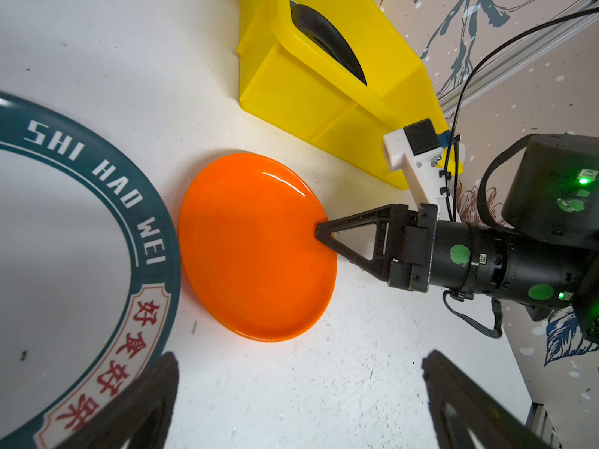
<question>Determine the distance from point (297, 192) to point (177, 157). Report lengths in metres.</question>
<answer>about 0.112 m</answer>
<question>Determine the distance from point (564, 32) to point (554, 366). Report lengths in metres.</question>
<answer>about 0.687 m</answer>
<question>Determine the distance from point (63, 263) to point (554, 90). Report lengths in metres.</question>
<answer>about 0.873 m</answer>
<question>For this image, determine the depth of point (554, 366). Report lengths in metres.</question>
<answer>about 0.555 m</answer>
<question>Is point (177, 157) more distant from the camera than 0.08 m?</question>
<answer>yep</answer>
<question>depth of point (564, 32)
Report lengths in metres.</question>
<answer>about 0.544 m</answer>
